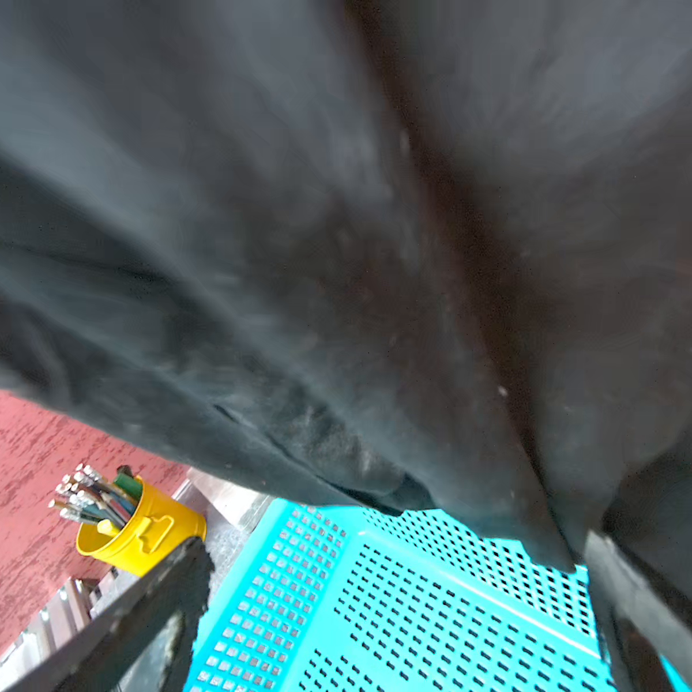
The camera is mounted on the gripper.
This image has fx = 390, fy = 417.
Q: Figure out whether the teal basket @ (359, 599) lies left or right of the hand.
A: left
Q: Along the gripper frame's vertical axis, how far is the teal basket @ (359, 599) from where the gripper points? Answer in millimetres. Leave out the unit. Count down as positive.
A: 319
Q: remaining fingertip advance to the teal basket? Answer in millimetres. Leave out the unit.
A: 186
